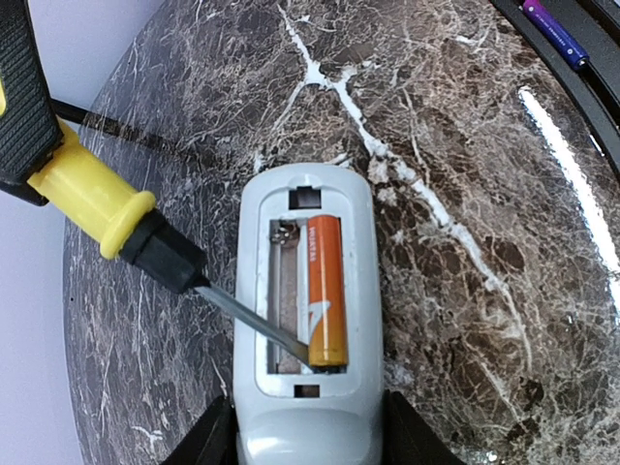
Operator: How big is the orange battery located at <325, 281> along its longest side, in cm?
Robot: 4.2 cm.
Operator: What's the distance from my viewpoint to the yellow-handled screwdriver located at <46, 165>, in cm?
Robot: 5.9 cm.
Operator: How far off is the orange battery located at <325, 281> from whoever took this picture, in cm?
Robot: 8.7 cm.
